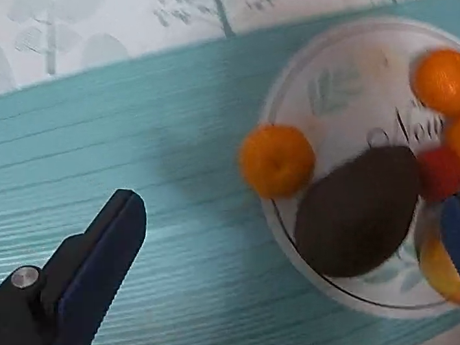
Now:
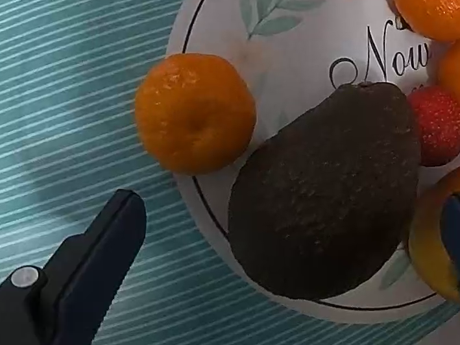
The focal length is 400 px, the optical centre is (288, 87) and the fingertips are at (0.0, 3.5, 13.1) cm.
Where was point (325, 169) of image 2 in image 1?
[352, 191]
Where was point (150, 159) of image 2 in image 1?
[247, 188]
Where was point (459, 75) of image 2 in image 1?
[457, 139]
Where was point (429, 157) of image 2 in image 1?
[433, 194]
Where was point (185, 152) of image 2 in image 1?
[267, 182]
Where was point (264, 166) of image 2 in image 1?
[316, 189]
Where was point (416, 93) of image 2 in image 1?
[426, 152]
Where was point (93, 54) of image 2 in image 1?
[209, 120]
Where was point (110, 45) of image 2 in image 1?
[221, 115]
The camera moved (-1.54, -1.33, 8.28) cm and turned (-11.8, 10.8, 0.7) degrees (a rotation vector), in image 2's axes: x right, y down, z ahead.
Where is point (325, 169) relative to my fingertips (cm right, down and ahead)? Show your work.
Same point in image 1: (352, 191)
Lens distortion: small
Corrected for the turn = (352, 191) rotated by (11.8, -10.8, -0.7) degrees = (276, 105)
Disparity in y = 105 - 169 = -64 px
Pixels from centre = 105 - 87 = 18 px
Depth = (focal length × move down - pixels from centre × move ahead) / disparity = (400 × (-1.33) - 18 × 8.28) / (-64) = (-532 - 149.04) / (-64) = -681.04 / (-64) = 10.6 cm
Right of the camera = (x - centre x) × depth / focal length = (325 - 288) × 10.6 / 400 = 1.0 cm
Down from the camera = (y - centre y) × depth / focal length = (169 - 87) × 10.6 / 400 = 2.2 cm
Offset = (right, down, depth) - fingertips = (1.0, 2.2, 10.6) - (0.0, 3.5, 13.1) = (1.0, -1.3, -2.5) cm
Between the fingers? no
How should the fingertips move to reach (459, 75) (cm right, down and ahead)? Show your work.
Same point in image 1: (457, 139)
Lens distortion: significant, but it mostly cancels in the depth
Corrected for the turn = (457, 139) rotated by (11.8, -10.8, -0.7) degrees = (373, 54)
Disparity in x = 373 - 459 = -86 px
Pixels from centre = 373 - 288 = 85 px
Depth = (focal length × move right - pixels from centre × move ahead) / disparity = (400 × (-1.54) - 85 × 8.28) / (-86) = (-616 - 703.8) / (-86) = -1319.8 / (-86) = 15.3 cm
Right of the camera ≈ 7.0 cm
Down from the camera ≈ -0.5 cm
Offset = (right, down, depth) - fingertips = (7.0, -0.5, 15.3) - (0.0, 3.5, 13.1) = (7.0, -4.0, 2.2) cm
Between the fingers? no
